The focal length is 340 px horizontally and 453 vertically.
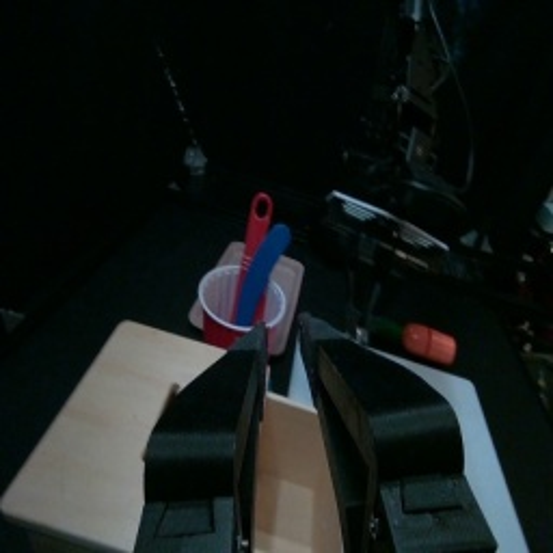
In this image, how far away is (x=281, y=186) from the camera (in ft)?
2.951

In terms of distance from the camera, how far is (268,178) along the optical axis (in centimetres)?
90.3
